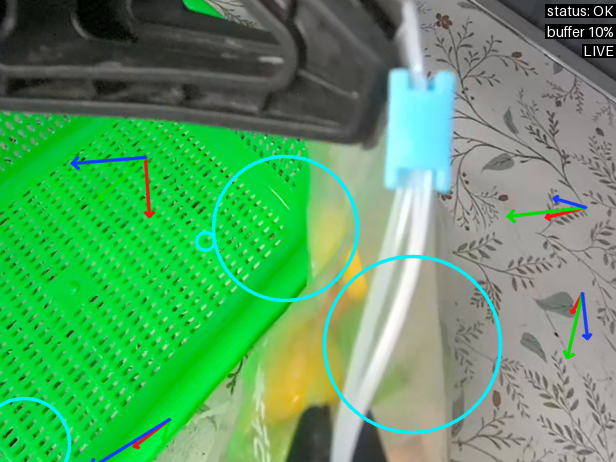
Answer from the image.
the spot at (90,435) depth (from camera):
39 cm
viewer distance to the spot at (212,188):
45 cm
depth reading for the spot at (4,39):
9 cm
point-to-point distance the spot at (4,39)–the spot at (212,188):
36 cm
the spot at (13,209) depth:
44 cm
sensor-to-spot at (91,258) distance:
43 cm
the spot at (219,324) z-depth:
42 cm
